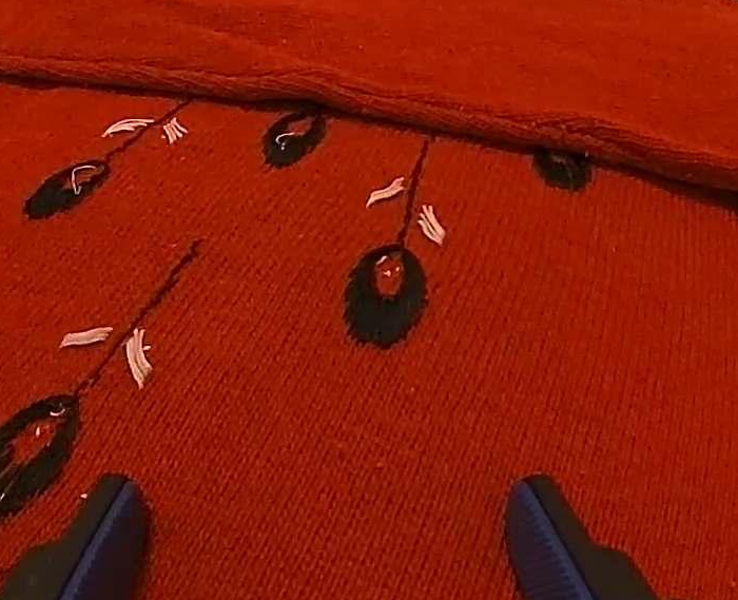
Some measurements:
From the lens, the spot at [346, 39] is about 22.1 cm away.
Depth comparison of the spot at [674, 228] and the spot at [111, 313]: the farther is the spot at [674, 228].
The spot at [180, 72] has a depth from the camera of 20.5 cm.
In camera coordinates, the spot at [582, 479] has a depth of 12.3 cm.
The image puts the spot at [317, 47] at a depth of 21.4 cm.
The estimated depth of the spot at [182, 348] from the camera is 13.9 cm.
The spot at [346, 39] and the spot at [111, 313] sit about 13.5 cm from each other.
